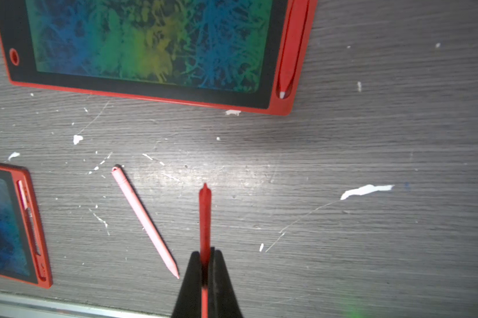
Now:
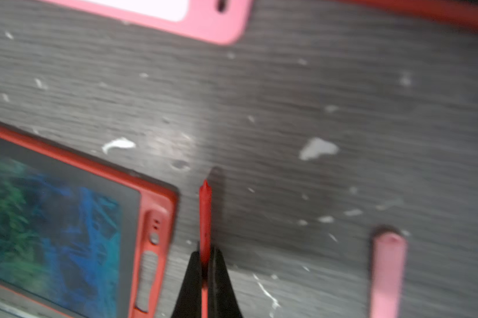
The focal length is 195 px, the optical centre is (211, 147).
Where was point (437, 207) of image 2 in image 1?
[123, 152]
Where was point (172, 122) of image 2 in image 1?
[30, 140]
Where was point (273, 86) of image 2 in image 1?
[54, 120]
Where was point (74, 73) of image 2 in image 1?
out of view
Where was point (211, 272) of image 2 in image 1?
on the gripper
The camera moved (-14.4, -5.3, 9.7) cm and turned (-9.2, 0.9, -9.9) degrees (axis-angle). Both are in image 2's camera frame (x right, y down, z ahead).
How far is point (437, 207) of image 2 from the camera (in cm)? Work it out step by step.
Same point in image 1: (123, 152)
Lens distortion: small
With the camera's turn undone = (123, 152) rotated by (9.2, -0.9, 9.9) degrees = (121, 105)
Parallax in x = 121 - 437 = -316 px
Pixels from centre = 121 - 211 = -90 px
Depth = (focal length * move right - pixels from centre * move ahead) / parallax = (195 * (-14.4) - (-90) * 9.7) / (-316) = (-2808 - (-873)) / (-316) = -1935 / (-316) = 6.1 cm
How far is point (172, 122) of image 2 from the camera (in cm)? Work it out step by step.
Same point in image 1: (30, 140)
Lens distortion: small
With the camera's turn undone = (30, 140) rotated by (9.2, -0.9, 9.9) degrees = (25, 75)
Parallax in x = 25 - 172 = -147 px
Pixels from centre = 25 - 211 = -186 px
Depth = (focal length * move right - pixels from centre * move ahead) / parallax = (195 * (-14.4) - (-186) * 9.7) / (-147) = (-2808 - (-1804.2)) / (-147) = -1003.8 / (-147) = 6.8 cm
